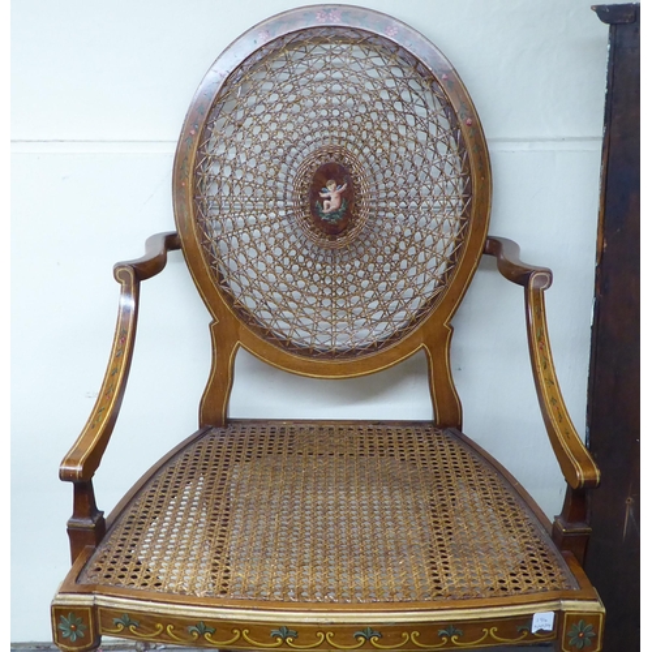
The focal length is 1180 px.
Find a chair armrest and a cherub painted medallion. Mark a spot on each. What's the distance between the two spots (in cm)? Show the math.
Chair armrest: pixel (544, 364), depth ~ 142.9 cm
Cherub painted medallion: pixel (331, 198), depth ~ 156.7 cm
Difference in the image plane ~ 33.5 cm
Depth difference = 156.7 - 142.9 = 13.8 cm
Distance = sqrt(difference in the image plane**2 + depth difference**2) = sqrt(33.5**2 + 13.8**2) = 36.2 cm
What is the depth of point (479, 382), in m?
1.781
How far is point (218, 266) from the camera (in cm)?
159.1
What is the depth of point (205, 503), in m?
1.429
